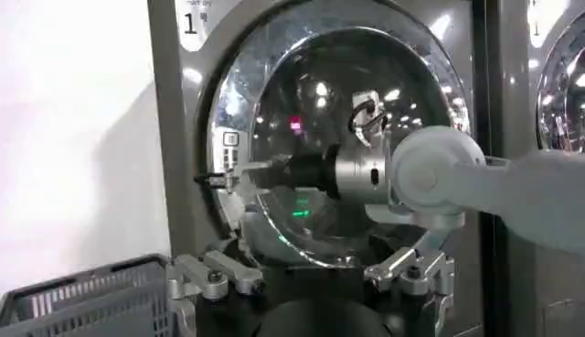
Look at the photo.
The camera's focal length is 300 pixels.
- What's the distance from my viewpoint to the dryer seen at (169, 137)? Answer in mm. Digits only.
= 487
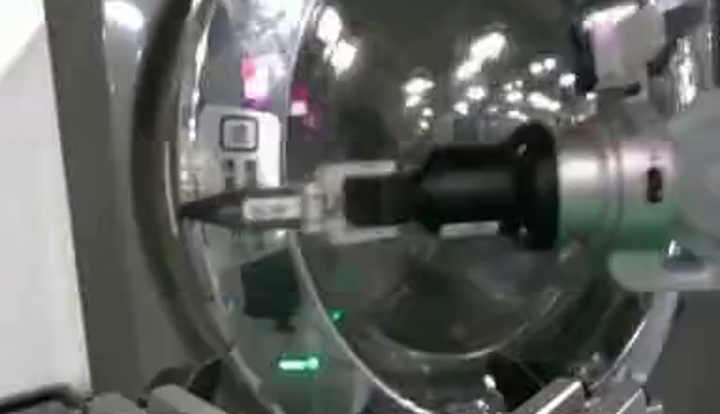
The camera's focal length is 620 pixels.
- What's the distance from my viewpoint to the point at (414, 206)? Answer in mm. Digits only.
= 312
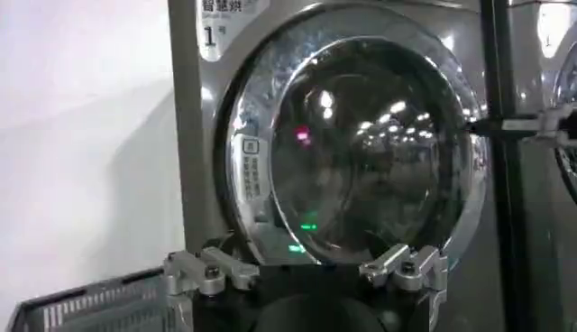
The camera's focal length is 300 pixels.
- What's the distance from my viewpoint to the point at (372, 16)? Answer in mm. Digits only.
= 536
